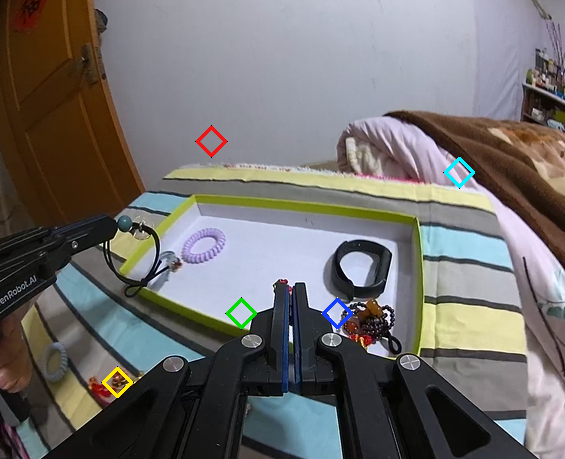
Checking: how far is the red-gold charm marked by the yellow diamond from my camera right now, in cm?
15.5 centimeters
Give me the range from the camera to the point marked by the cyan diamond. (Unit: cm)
37.6 centimeters
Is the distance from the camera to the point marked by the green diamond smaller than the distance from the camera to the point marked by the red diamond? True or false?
True
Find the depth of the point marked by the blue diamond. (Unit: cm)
19.4 centimeters
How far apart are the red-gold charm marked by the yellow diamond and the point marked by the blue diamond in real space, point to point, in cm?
20.5 centimeters
